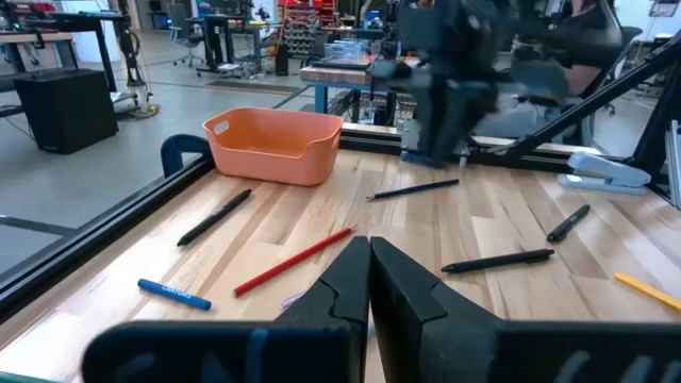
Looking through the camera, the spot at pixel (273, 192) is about 20 in away.
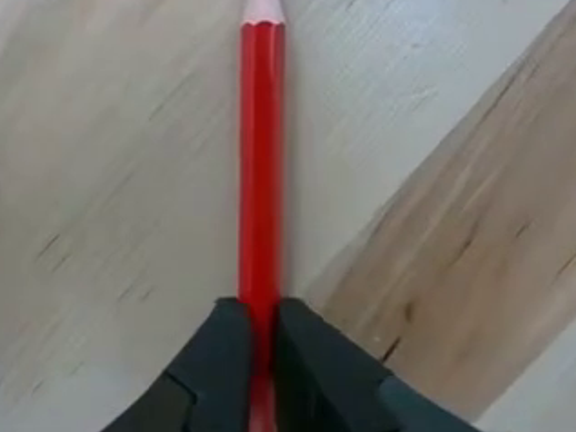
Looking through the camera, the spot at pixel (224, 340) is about 3 in away.
